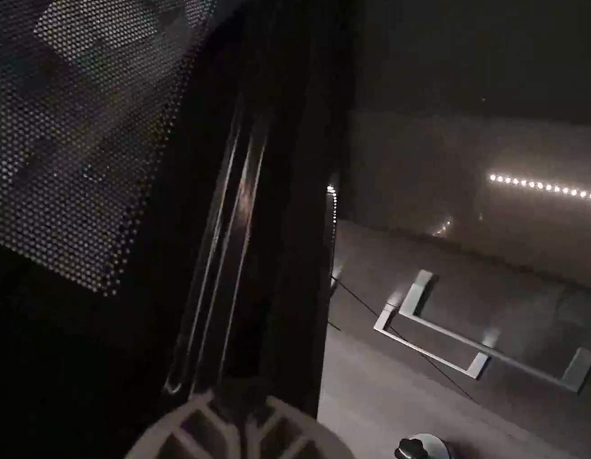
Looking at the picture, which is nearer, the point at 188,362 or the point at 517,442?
the point at 188,362

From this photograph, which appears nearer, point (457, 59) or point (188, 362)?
point (188, 362)

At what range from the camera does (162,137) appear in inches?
6.76

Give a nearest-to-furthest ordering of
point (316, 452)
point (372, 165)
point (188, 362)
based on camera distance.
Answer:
point (316, 452) < point (188, 362) < point (372, 165)

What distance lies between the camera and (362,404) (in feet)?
3.411

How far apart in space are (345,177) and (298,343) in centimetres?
9.2

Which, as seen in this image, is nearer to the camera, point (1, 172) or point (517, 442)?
point (1, 172)

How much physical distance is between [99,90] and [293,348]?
0.381ft

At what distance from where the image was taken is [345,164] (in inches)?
8.51

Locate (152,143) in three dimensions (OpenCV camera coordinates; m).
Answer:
(-0.055, -0.034, 0.168)

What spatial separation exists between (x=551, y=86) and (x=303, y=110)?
0.325ft

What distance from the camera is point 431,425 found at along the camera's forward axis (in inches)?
36.40

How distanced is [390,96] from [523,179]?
0.085 metres

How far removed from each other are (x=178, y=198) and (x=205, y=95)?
2.08 inches

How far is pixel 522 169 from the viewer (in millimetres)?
161

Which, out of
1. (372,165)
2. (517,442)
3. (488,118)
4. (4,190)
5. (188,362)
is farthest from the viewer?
(517,442)

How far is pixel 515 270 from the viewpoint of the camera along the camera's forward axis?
0.147 meters

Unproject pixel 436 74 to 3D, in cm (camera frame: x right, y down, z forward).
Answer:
(6.6, -7.2, 21.1)

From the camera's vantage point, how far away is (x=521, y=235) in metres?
0.149

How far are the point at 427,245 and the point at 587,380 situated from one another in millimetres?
112

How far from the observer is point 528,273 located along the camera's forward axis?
0.468 ft

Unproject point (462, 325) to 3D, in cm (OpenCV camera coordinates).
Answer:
(9.6, 5.3, 25.1)

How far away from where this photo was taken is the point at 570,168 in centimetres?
15.0
